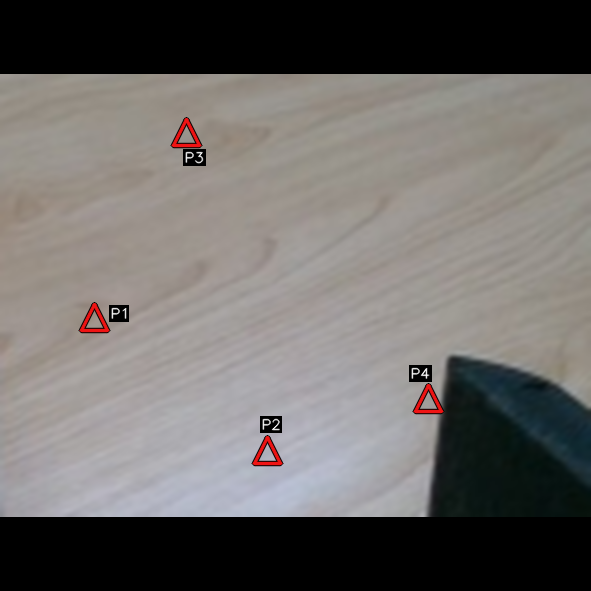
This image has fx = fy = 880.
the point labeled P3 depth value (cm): 39.7
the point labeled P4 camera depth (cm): 31.8
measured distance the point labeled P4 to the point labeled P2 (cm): 6.6
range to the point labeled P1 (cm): 30.6
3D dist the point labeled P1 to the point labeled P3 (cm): 12.4
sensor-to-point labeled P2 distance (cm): 28.3
